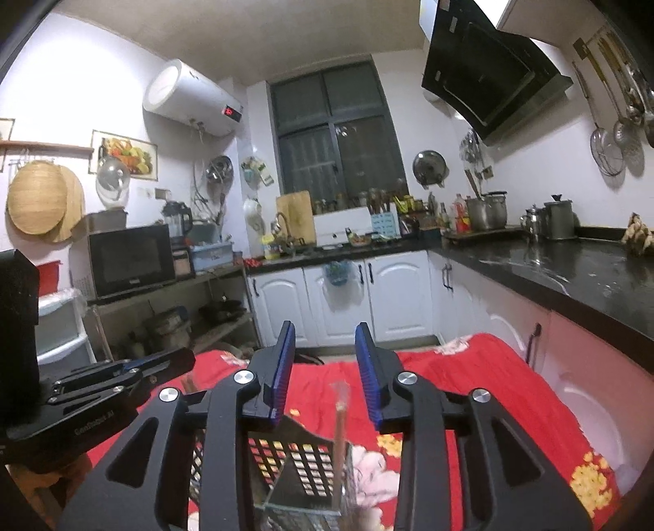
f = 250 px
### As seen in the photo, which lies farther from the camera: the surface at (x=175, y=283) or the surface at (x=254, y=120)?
The surface at (x=254, y=120)

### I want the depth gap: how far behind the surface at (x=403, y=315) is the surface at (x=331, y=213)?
Roughly 563mm

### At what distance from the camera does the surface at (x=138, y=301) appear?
Roughly 830mm

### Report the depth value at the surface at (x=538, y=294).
Roughly 321mm

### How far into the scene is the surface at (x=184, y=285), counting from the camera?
Roughly 1140mm

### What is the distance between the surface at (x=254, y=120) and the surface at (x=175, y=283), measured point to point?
Roughly 1912mm

